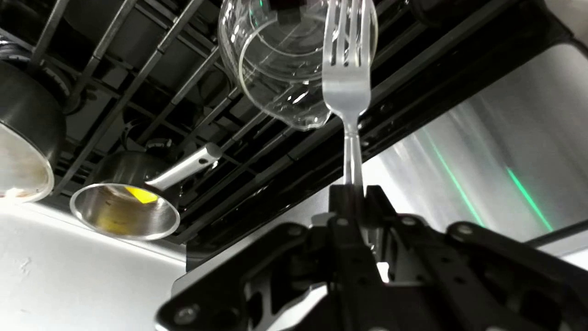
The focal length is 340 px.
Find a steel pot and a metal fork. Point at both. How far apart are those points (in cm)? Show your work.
Steel pot: pixel (125, 203), depth ≈ 58.6 cm
Metal fork: pixel (346, 67), depth ≈ 18.4 cm
Gap across the image ≈ 34.4 cm
Depth gap = 58.6 − 18.4 = 40.2 cm
Total distance = √(gap across the image² + depth gap²) = √(34.4² + 40.2²) = 52.9 cm
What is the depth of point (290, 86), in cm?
32.3
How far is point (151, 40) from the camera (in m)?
0.426
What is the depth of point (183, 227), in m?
0.713
